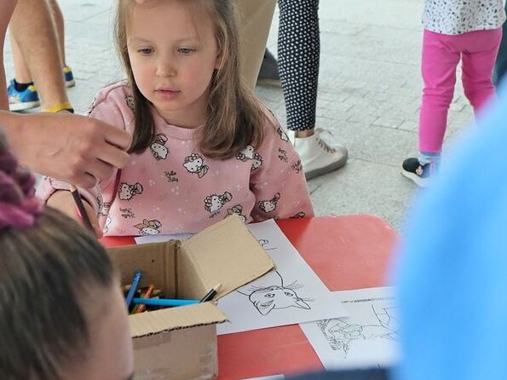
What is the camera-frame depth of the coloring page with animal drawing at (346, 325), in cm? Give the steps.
Opposite edges: (301, 327), (395, 327)
Real span across the line of sight ≈ 12.0 cm
Span in the image = 395 − 301 = 94 px
Focal length ≈ 1090 px
Depth = focal length × real span / span in the image = 1090 × 12.0 / 94 = 139.1 cm
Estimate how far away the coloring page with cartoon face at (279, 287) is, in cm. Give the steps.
Opposite edges: (217, 306), (336, 306)
Real span across the line of sight ≈ 16.1 cm
Span in the image = 336 − 217 = 119 px
Depth = focal length × real span / span in the image = 1090 × 16.1 / 119 = 147.5 cm
